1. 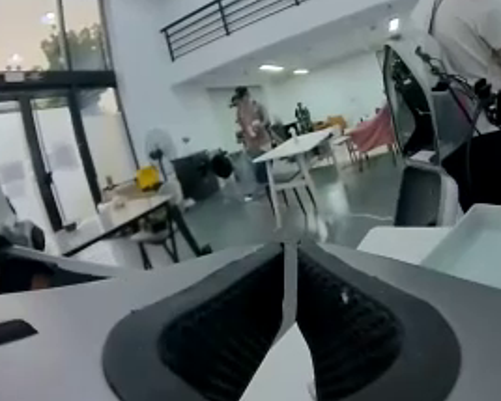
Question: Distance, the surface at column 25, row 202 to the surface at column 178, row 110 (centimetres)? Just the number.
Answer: 292

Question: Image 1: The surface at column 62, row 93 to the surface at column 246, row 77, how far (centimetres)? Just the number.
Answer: 339

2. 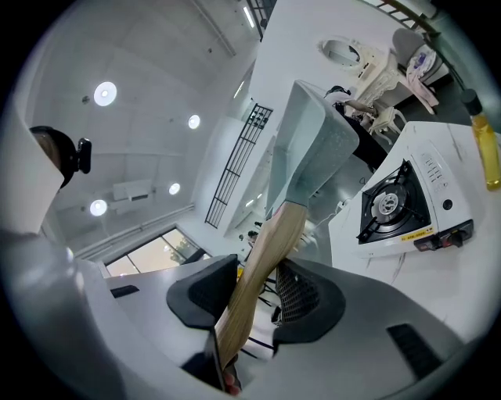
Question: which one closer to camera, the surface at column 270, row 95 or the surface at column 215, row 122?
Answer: surface at column 270, row 95

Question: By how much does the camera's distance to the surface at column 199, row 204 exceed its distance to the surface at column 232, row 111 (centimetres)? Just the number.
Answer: 104

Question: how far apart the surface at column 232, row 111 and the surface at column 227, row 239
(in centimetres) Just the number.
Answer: 559

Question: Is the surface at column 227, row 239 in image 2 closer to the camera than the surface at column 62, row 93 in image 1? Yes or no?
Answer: no

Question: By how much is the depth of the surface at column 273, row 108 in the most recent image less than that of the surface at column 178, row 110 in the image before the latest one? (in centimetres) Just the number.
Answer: 163

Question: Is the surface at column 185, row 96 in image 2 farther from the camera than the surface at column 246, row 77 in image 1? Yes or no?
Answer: no

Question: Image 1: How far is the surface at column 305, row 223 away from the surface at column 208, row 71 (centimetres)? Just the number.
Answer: 346

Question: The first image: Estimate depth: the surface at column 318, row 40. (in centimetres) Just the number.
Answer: 412

